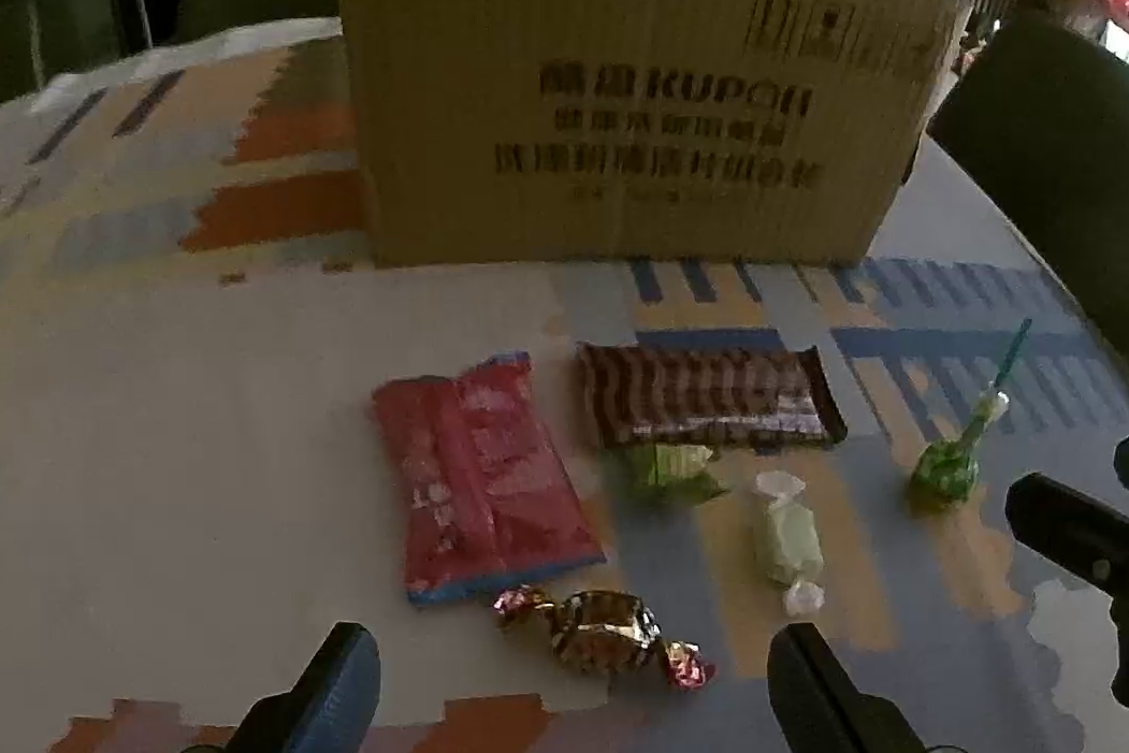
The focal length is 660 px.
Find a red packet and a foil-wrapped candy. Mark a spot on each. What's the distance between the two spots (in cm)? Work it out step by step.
Red packet: at (480, 488), depth ≈ 19.1 cm
Foil-wrapped candy: at (603, 632), depth ≈ 16.2 cm
Difference in the image plane ≈ 4.9 cm
Depth difference = 19.1 - 16.2 = 2.9 cm
Total distance = sqrt(difference in the image plane^2 + depth difference^2) = sqrt(4.9^2 + 2.9^2) = 5.7 cm
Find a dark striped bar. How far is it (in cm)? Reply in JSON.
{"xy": [706, 397], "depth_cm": 22.7}
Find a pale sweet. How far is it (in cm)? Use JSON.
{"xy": [785, 541], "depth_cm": 19.2}
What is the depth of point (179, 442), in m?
0.209
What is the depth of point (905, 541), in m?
0.208
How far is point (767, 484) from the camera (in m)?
0.212
